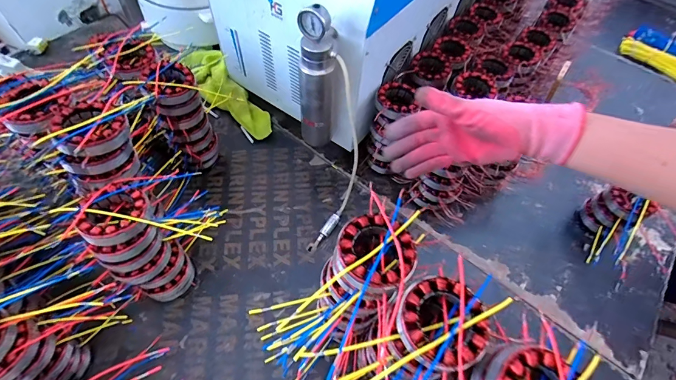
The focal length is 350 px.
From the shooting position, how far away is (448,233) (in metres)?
0.703

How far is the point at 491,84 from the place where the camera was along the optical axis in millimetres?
706

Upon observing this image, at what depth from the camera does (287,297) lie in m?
0.629

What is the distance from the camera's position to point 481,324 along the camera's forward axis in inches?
13.70

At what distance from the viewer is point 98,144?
44.8cm

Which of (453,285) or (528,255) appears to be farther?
(528,255)

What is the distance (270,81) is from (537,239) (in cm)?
64.9

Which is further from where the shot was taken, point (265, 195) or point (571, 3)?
point (571, 3)

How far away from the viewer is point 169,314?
600 millimetres

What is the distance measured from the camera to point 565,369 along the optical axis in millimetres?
320

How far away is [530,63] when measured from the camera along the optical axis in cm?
75.0

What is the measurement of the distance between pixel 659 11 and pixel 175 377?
1.615m

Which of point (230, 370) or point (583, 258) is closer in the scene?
point (230, 370)

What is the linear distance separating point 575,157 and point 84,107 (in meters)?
0.591

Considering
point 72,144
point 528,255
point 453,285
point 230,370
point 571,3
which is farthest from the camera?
point 571,3

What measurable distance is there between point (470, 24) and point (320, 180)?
1.659 feet

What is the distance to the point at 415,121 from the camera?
39.8cm

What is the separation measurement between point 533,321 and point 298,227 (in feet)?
1.492

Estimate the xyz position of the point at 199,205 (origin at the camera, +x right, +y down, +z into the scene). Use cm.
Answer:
(-28.6, 3.2, 72.7)

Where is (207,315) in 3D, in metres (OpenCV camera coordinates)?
(-0.224, 0.217, 0.606)

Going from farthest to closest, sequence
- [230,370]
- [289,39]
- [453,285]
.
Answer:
[289,39] → [230,370] → [453,285]

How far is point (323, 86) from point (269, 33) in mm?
172

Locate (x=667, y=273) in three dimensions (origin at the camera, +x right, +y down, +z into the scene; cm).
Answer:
(63.9, 16.2, 68.5)
